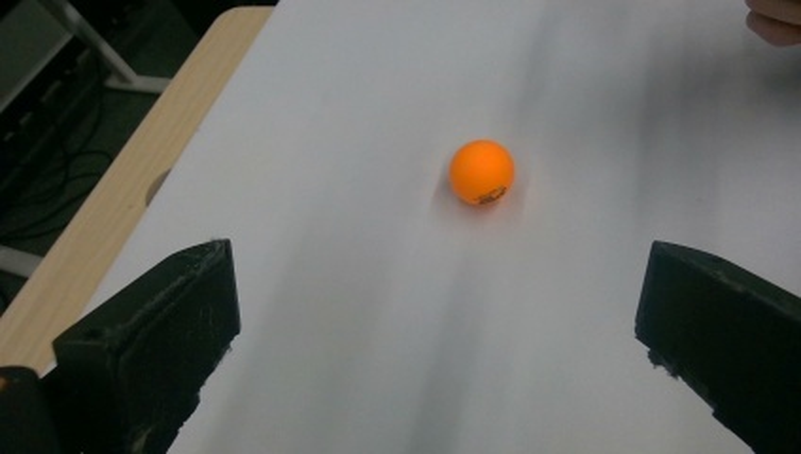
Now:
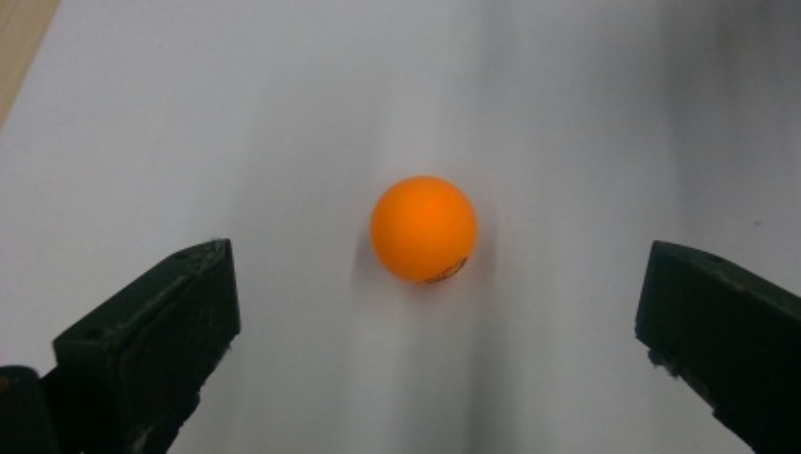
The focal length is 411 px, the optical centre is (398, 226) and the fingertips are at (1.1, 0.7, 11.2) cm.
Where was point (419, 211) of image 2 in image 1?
[479, 155]
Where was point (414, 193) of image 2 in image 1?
[477, 147]
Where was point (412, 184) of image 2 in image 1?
[476, 143]
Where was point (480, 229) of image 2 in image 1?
[517, 173]
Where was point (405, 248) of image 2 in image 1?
[466, 180]
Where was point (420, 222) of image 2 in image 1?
[477, 164]
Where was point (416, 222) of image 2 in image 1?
[474, 164]
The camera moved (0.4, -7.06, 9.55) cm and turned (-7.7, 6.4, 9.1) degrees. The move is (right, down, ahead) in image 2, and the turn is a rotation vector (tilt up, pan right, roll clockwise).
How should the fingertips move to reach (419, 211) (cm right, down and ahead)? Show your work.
Match in image 1: (479, 155)
Lens distortion: small
With the camera's turn undone = (479, 155) rotated by (7.7, -6.4, -9.1) degrees = (417, 89)
Parallax in y = 89 - 211 = -122 px
Pixels from centre = 89 - 226 = -137 px
Depth = (focal length * move down - pixels from centre * move ahead) / parallax = (411 * (-7.06) - (-137) * 9.55) / (-122) = (-2901.66 - (-1308.35)) / (-122) = -1593.31 / (-122) = 13.1 cm
Right of the camera = (x - centre x) * depth / focal length = (419 - 398) * 13.1 / 411 = 0.7 cm
Down from the camera = (y - centre y) * depth / focal length = (211 - 226) * 13.1 / 411 = -0.5 cm
Offset = (right, down, depth) - fingertips = (0.7, -0.5, 13.1) - (1.1, 0.7, 11.2) = (-0.4, -1.2, 1.9) cm
Is that point where the fingertips would close? no
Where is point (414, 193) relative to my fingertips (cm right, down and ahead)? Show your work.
Match in image 1: (477, 147)
Lens distortion: small
With the camera's turn undone = (477, 147) rotated by (7.7, -6.4, -9.1) degrees = (414, 81)
Parallax in y = 81 - 193 = -112 px
Pixels from centre = 81 - 226 = -145 px
Depth = (focal length * move down - pixels from centre * move ahead) / parallax = (411 * (-7.06) - (-145) * 9.55) / (-112) = (-2901.66 - (-1384.75)) / (-112) = -1516.91 / (-112) = 13.5 cm
Right of the camera = (x - centre x) * depth / focal length = (414 - 398) * 13.5 / 411 = 0.5 cm
Down from the camera = (y - centre y) * depth / focal length = (193 - 226) * 13.5 / 411 = -1.1 cm
Offset = (right, down, depth) - fingertips = (0.5, -1.1, 13.5) - (1.1, 0.7, 11.2) = (-0.6, -1.8, 2.3) cm
Is that point where the fingertips would close? no
